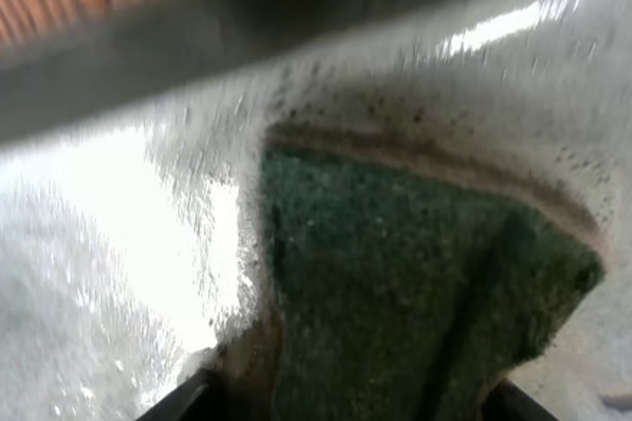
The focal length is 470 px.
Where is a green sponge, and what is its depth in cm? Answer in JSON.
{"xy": [435, 279], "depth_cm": 7.8}
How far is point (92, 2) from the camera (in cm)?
8.0
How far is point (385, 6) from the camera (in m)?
0.07
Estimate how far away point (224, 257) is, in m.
0.08
